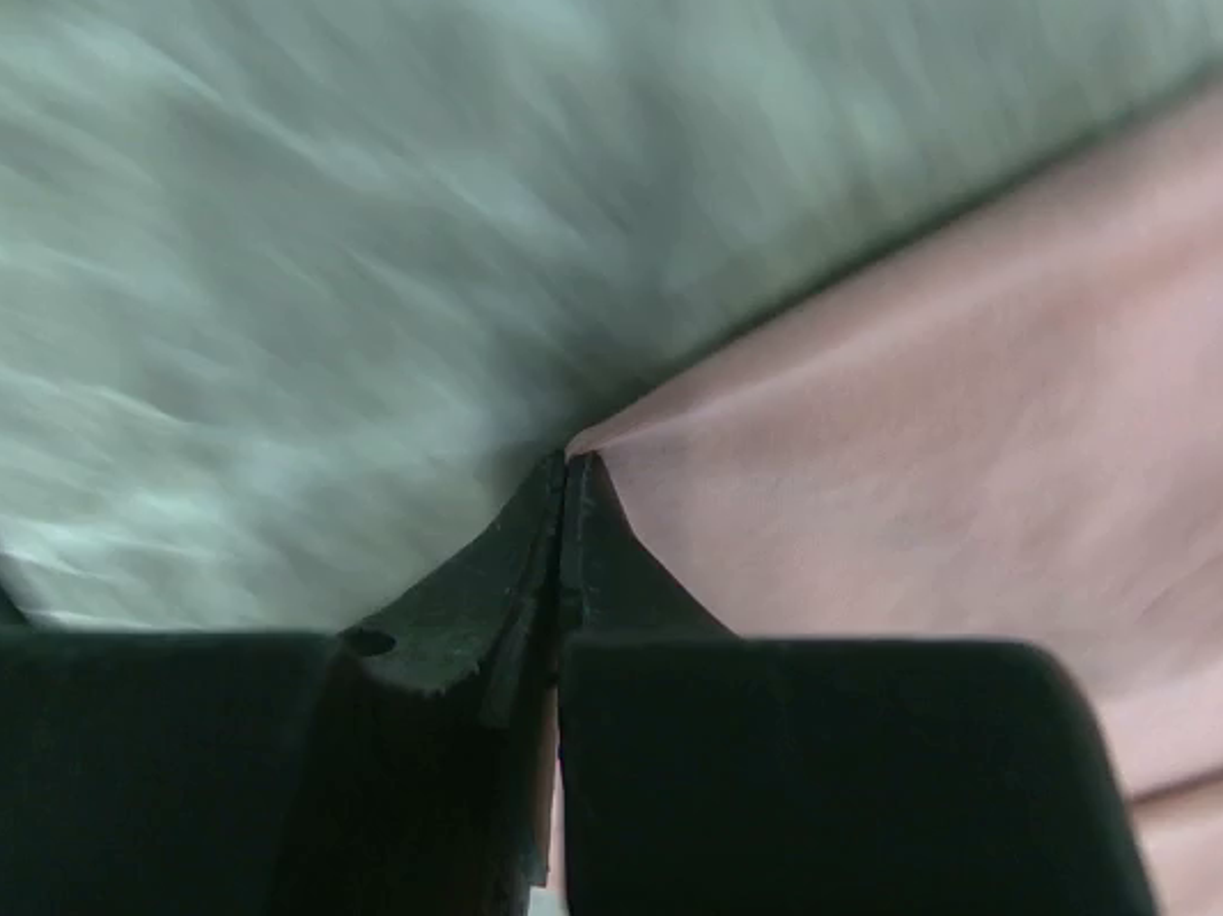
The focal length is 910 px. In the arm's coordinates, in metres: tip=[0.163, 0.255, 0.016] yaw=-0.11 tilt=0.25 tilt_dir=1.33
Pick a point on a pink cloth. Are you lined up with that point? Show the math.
Pink cloth: at (1038, 430)
Going straight down, the gripper lands at: (568, 452)
Gap right in the image ≈ 0.079 m
Gap up in the image ≈ 0.004 m
Image right, in the arm's axes = (cos(yaw), sin(yaw)) = (cos(-0.11), sin(-0.11)) = (0.994, -0.110)
Image up, in the arm's axes = (-sin(yaw), cos(yaw)) = (0.110, 0.994)
Move = gap right · image right + gap up · image up = 0.079 · (0.994, -0.110) + 0.004 · (0.110, 0.994) = (0.079, -0.005) m
Target = tip + move = (0.163, 0.255) + (0.079, -0.005) = (0.242, 0.250) m
Distance to move = √(0.079² + (-0.005)²) = 0.079 m
Lined up (within 0.02 m)? 0.079 ≥ 0.02, so no
